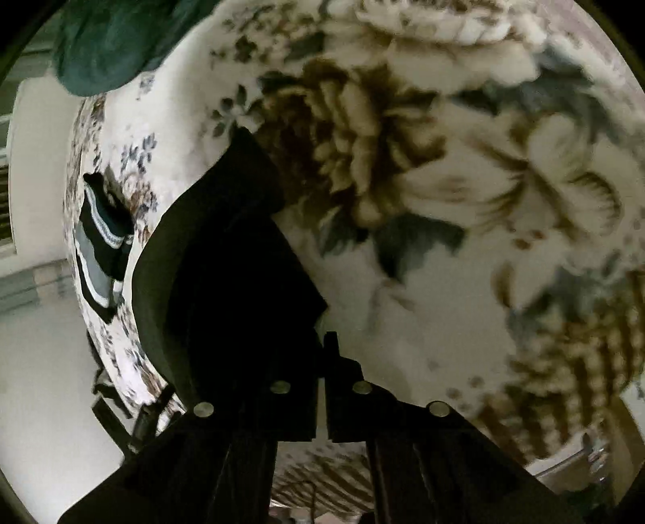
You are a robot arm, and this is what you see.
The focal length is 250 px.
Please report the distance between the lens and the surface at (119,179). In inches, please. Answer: 13.4
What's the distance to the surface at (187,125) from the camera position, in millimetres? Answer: 226
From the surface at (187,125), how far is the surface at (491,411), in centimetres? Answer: 42.0
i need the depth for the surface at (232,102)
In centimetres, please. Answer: 18.9
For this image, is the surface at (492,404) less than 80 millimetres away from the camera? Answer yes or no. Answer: No
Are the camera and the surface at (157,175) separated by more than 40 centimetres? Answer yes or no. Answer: No
